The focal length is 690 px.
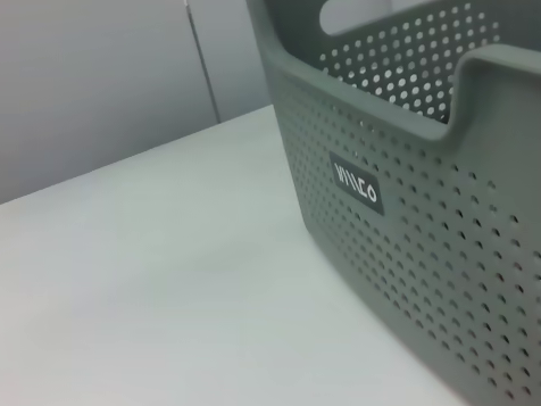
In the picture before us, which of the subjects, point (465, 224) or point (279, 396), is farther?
point (279, 396)

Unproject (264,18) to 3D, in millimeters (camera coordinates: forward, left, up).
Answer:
(404, 4, 108)

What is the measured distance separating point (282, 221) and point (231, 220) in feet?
0.156

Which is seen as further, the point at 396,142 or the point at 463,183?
the point at 396,142

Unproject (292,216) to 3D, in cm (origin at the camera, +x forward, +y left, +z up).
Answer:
(55.9, -1.8, -1.1)

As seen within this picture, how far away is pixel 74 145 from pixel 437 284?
616 mm

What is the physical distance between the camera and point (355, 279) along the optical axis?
0.426 metres

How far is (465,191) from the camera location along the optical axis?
268 mm

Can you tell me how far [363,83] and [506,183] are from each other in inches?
11.80

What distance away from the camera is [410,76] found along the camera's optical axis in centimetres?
54.3

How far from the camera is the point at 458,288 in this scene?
30.2 cm

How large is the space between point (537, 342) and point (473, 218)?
0.052m

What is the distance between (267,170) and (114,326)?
9.02 inches

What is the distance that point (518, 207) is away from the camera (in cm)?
24.3

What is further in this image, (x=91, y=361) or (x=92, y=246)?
(x=92, y=246)

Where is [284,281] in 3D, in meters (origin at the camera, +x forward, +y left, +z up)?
(0.482, -0.010, -0.055)

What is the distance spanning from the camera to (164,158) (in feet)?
2.390

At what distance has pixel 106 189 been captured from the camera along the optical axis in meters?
0.694

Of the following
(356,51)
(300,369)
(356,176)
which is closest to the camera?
(356,176)

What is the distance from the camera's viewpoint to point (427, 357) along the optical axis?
1.187 feet

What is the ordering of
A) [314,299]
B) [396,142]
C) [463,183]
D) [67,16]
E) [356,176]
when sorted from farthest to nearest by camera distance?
1. [67,16]
2. [314,299]
3. [356,176]
4. [396,142]
5. [463,183]

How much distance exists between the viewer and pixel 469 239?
27.8cm

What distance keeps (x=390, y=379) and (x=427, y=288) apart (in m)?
0.077
